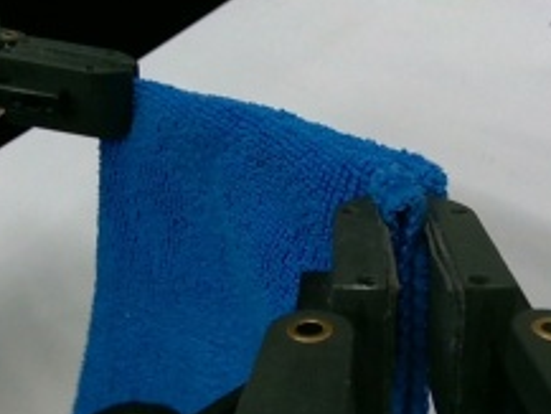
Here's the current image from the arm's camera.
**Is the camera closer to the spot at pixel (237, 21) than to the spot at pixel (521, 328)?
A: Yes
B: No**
B: No

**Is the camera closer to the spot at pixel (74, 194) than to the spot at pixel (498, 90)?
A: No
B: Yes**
A: No

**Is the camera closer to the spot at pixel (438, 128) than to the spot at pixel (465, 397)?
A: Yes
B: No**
B: No

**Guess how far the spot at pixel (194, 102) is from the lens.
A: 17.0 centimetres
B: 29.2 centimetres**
A: 17.0 centimetres

